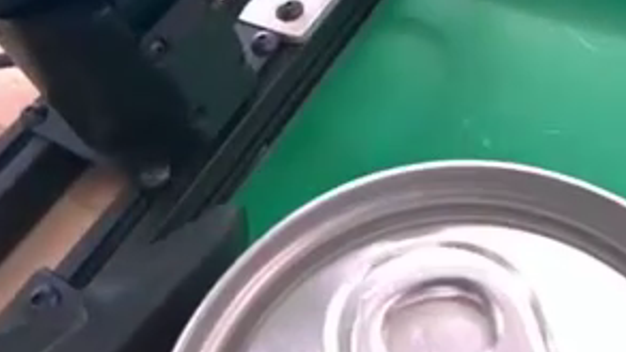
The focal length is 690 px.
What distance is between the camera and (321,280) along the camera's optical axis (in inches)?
3.48

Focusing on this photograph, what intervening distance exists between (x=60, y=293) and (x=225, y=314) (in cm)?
12.1

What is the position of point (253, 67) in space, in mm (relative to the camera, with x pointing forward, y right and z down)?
(222, -19, -35)

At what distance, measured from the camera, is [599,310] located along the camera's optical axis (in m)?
0.08

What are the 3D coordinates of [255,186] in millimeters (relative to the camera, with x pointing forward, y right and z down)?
(217, -17, 3)

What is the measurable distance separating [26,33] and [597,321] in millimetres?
153

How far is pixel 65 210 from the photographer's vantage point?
0.23 m

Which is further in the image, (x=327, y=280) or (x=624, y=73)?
(x=624, y=73)

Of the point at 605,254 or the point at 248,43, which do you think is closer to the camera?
the point at 605,254

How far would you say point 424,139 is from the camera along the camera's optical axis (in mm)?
212

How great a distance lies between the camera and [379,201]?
3.49 inches

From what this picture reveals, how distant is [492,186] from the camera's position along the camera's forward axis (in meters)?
0.09

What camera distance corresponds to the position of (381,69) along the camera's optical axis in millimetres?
230

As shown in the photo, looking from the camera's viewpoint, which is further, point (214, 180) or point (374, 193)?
point (214, 180)

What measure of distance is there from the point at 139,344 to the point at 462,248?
0.130ft

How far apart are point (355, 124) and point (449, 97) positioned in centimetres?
3.1

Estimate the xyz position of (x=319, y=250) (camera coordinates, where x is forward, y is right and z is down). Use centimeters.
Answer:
(8.8, 0.1, 0.9)

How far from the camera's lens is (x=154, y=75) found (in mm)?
189

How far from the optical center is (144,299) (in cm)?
7.6

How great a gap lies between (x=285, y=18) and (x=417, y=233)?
16.2 cm
